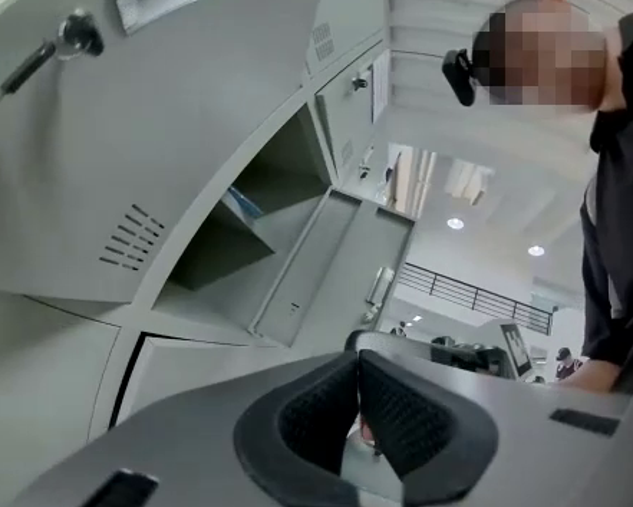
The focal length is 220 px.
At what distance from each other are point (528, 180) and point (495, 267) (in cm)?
590.1

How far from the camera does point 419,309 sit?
6.127 m

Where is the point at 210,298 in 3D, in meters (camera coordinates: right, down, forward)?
(-0.279, 0.115, 0.551)

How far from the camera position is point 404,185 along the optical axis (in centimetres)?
504.1

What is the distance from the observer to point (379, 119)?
689mm

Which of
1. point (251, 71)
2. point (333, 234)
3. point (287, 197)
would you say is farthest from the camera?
point (287, 197)

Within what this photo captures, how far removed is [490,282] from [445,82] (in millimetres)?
6510

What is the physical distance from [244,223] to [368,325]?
33.3 centimetres

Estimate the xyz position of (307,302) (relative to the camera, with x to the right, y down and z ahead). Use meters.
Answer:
(-0.021, 0.109, 0.481)

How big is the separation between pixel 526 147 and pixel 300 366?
2115mm

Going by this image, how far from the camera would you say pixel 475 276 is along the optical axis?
5.615 m

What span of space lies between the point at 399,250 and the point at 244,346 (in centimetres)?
42.3

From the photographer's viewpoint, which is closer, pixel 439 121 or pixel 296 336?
pixel 296 336

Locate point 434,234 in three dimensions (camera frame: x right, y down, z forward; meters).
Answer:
(3.737, -0.609, 6.216)

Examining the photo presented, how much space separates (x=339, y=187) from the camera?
24.22 inches

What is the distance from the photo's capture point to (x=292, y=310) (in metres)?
0.479

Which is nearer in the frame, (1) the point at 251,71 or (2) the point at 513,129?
(1) the point at 251,71

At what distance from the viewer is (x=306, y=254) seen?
1.719ft

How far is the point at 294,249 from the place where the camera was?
522mm

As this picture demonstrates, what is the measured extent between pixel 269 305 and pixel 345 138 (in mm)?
458

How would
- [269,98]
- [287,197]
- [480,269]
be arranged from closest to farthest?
1. [269,98]
2. [287,197]
3. [480,269]

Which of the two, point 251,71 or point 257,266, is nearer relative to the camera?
point 251,71

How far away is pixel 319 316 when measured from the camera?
46.2 centimetres
